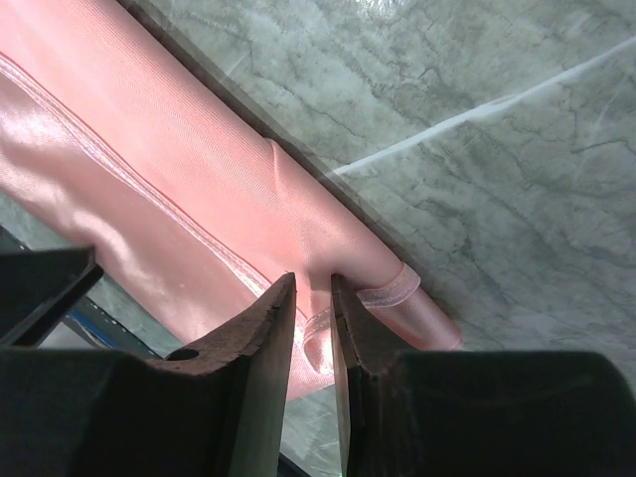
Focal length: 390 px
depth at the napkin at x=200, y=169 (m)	0.14
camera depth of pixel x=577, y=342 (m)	0.12
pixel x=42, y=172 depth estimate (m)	0.21
